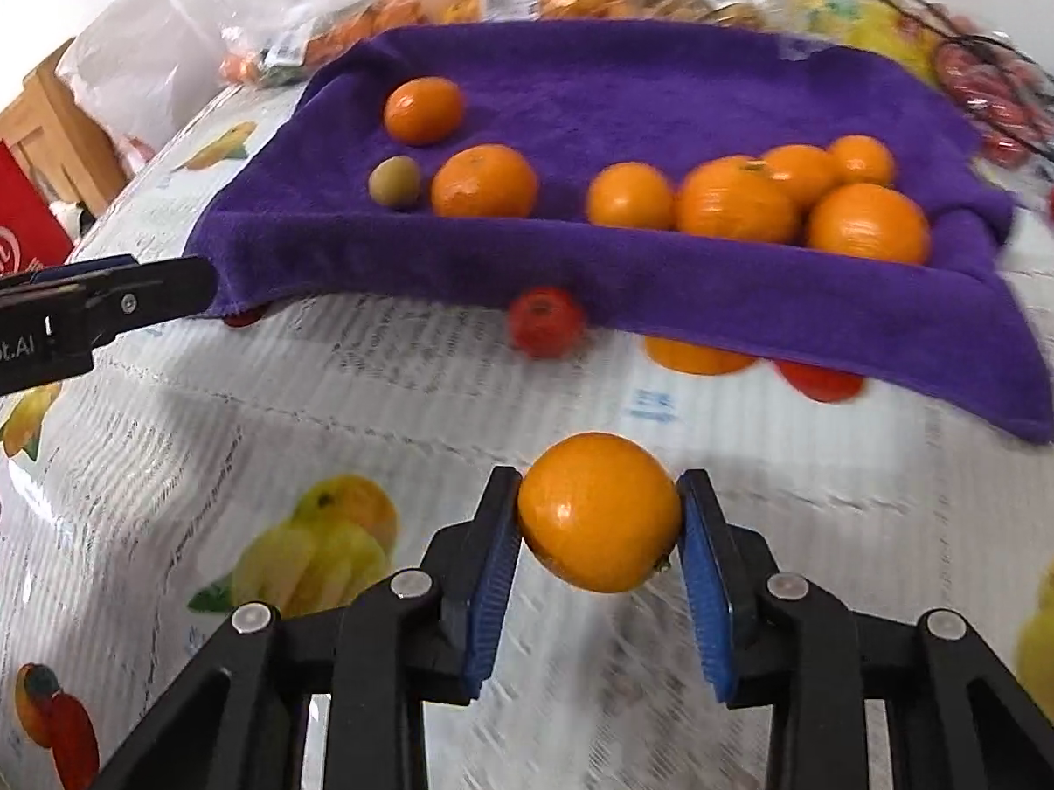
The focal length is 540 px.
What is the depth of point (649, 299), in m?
0.175
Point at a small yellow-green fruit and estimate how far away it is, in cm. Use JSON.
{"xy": [395, 181], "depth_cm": 21.9}
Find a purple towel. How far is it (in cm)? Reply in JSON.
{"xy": [642, 76], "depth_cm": 29.9}
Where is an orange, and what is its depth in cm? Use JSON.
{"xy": [699, 356], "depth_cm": 18.2}
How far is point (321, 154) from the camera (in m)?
0.245
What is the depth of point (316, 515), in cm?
15.0
